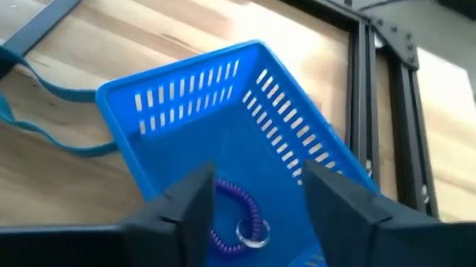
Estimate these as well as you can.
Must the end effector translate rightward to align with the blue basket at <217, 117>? no
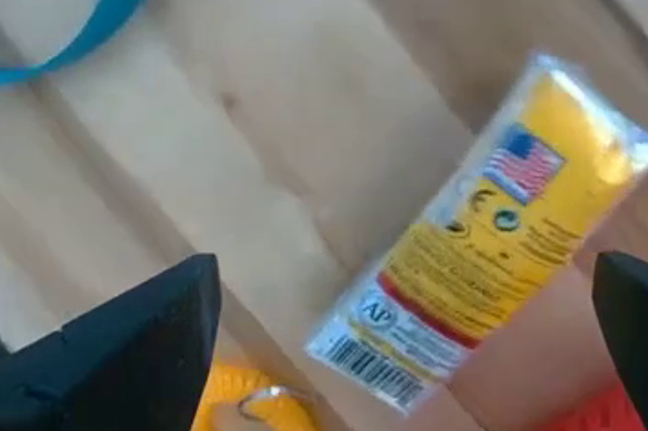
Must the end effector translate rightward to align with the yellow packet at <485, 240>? yes
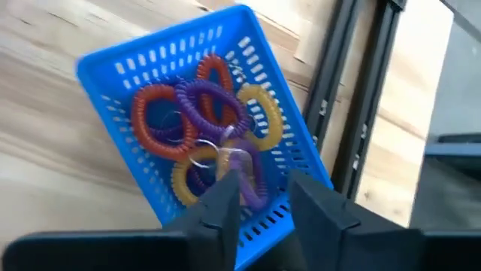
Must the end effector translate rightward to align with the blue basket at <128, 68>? no
